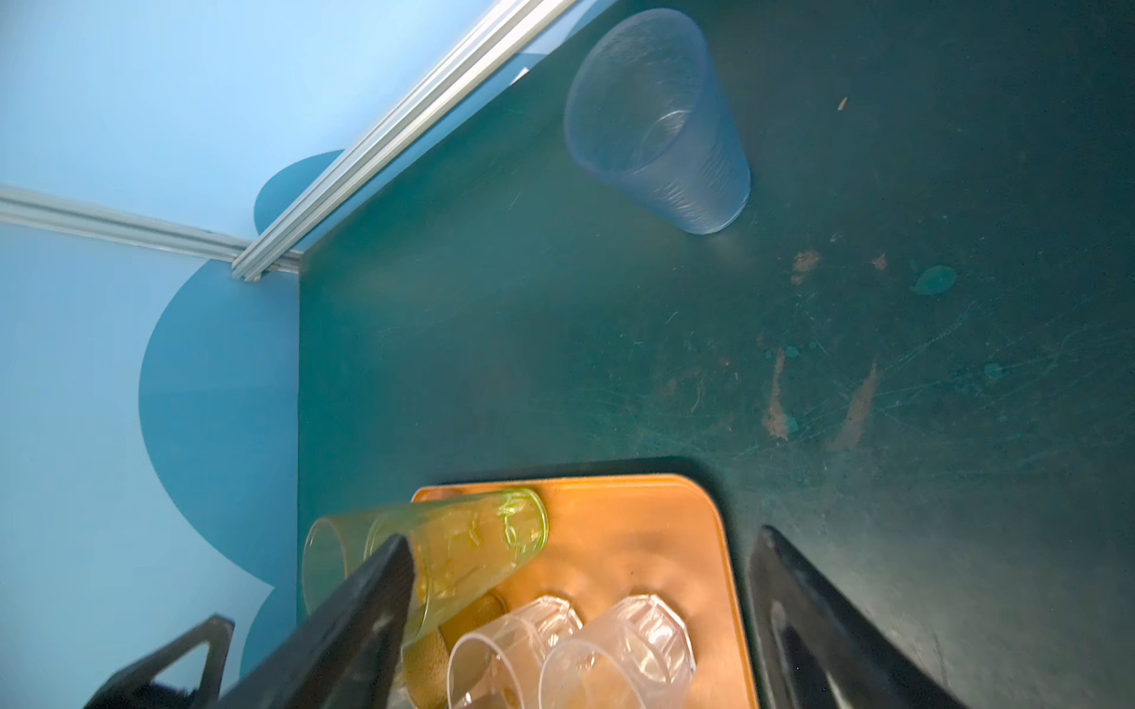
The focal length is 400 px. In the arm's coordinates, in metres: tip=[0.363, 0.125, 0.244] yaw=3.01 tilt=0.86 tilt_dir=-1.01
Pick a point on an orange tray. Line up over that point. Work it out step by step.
Orange tray: pixel (636, 537)
Going straight down, the gripper lands at: (763, 445)
Offset right in the picture ≈ -0.101 m
Offset up in the picture ≈ -0.075 m
Picture right, in the arm's axes = (cos(yaw), sin(yaw)) = (cos(3.01), sin(3.01)) = (-0.991, 0.131)
Picture up, in the arm's axes = (-sin(yaw), cos(yaw)) = (-0.131, -0.991)
Move = offset right * picture right + offset up * picture up = -0.101 * (-0.991, 0.131) + (-0.075) * (-0.131, -0.991) = (0.110, 0.061) m
Goal = tip + move = (0.363, 0.125) + (0.110, 0.061) = (0.473, 0.186) m
Length of the move = sqrt(0.110^2 + 0.061^2) = 0.126 m
Already lined up (within 0.02 m)? 0.126 >= 0.02, so no
